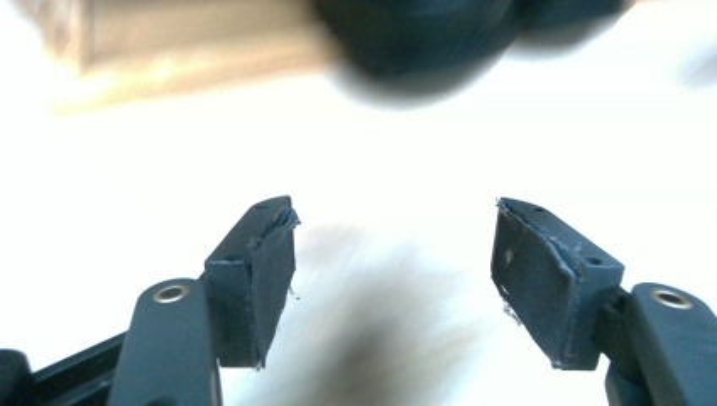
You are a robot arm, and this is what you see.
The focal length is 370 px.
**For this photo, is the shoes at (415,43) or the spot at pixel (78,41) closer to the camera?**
The shoes at (415,43) is closest.

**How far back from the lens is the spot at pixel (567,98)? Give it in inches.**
About 8.2 in from the camera.

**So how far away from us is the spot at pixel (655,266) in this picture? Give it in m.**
0.157 m or so.

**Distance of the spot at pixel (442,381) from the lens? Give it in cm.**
That's 12.8 cm.

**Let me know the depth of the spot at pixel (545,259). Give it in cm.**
Close to 7.9 cm.

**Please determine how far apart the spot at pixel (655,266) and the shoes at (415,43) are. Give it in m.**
About 0.140 m apart.

